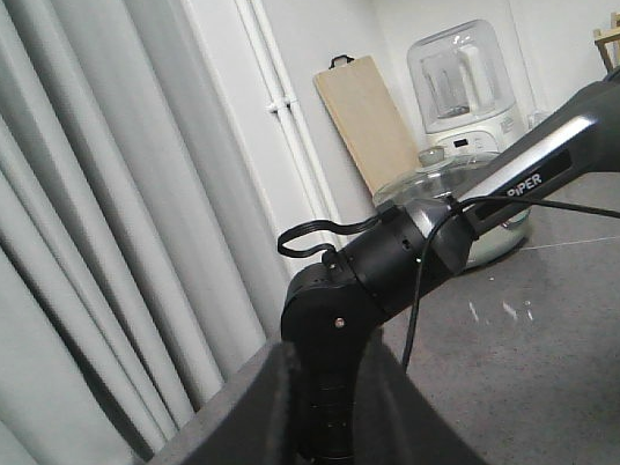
(1) what is distance of the surface at (172, 44) to the camera
Report lengths in cm. Tell me briefly.
Solution: I'd say 88.0 centimetres.
(2) Checking: how far is the surface at (562, 43) from my camera right now, in cm? Tell me briefly.
Solution: Approximately 132.5 centimetres.
(3) If I'm looking through this camera, how far away is the surface at (246, 383), in cm? Tell me briefly.
Solution: Depth: 83.1 centimetres.
(4) The surface at (406, 303): more than 20 centimetres from the lens or not?
Solution: Yes
